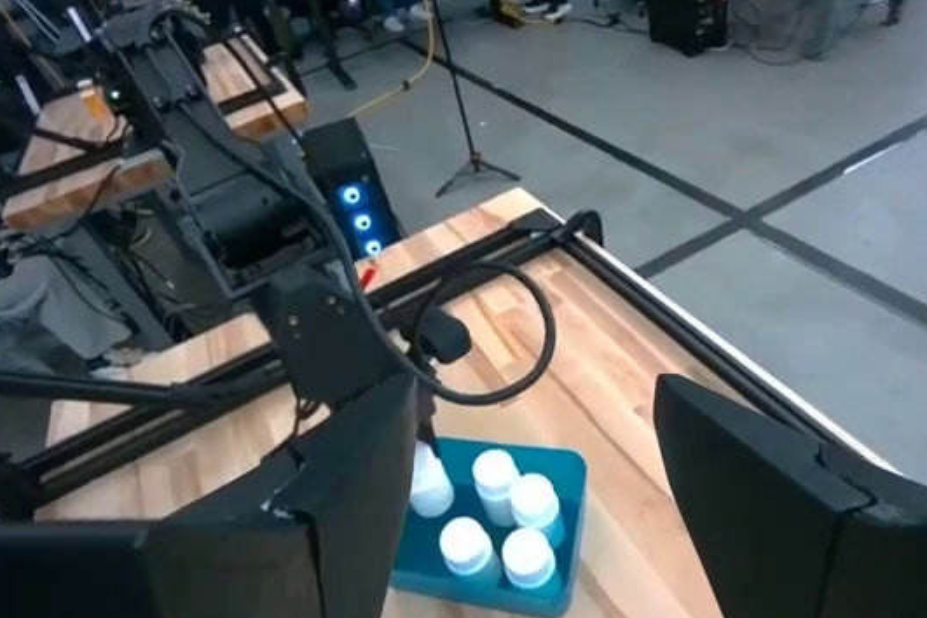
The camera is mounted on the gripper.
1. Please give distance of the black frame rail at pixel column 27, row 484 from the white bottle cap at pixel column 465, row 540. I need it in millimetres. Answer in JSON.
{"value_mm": 542}
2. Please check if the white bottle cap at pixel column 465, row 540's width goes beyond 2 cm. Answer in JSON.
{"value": true}
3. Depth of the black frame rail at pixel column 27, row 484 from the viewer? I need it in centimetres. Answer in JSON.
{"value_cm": 63.9}
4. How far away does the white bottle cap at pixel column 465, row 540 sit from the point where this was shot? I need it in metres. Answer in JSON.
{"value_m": 0.449}
